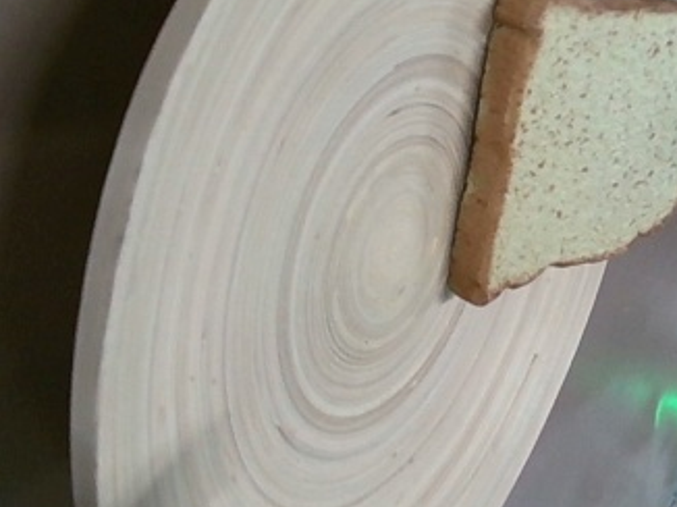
<question>The bread at 590,140 — depth?</question>
<answer>30.3 centimetres</answer>
<question>The spot at pixel 94,154 — depth?</question>
<answer>17.0 centimetres</answer>
<question>The plate at 289,358 — depth?</question>
<answer>23.5 centimetres</answer>
<question>The spot at pixel 545,38 — depth?</question>
<answer>26.4 centimetres</answer>
<question>The spot at pixel 497,192 — depth?</question>
<answer>28.7 centimetres</answer>
<question>The spot at pixel 152,420 — depth?</question>
<answer>16.7 centimetres</answer>
